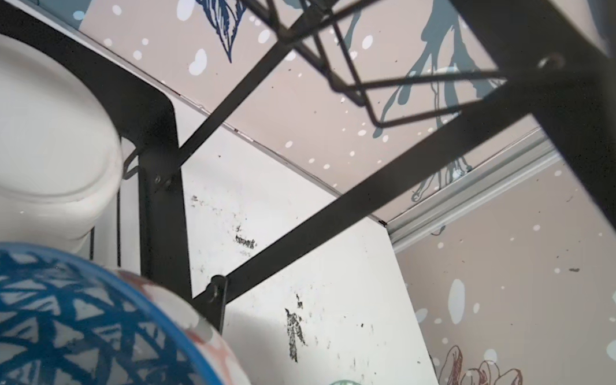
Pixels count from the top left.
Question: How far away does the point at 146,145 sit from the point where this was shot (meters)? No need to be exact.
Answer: Approximately 0.28 m

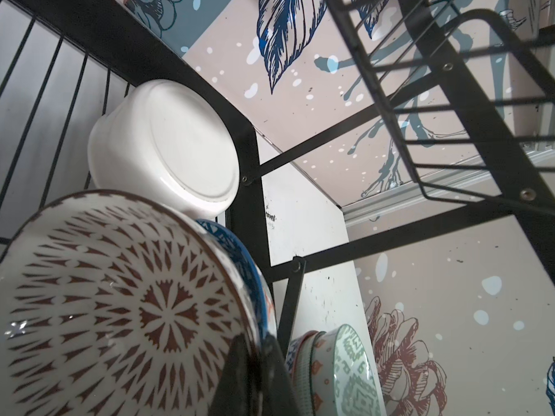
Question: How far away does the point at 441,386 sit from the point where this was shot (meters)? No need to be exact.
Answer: Approximately 0.57 m

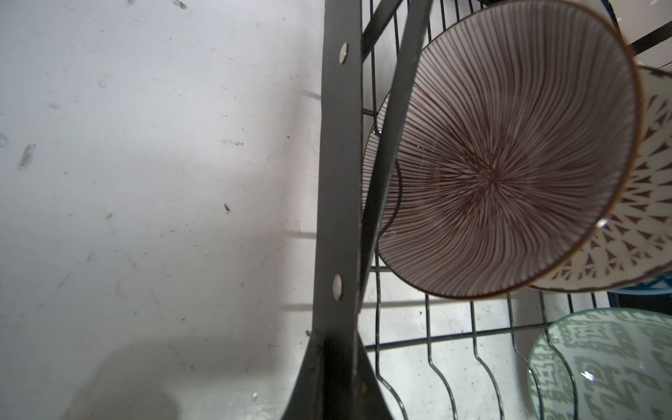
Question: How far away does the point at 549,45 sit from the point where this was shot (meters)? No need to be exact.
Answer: Approximately 0.09 m

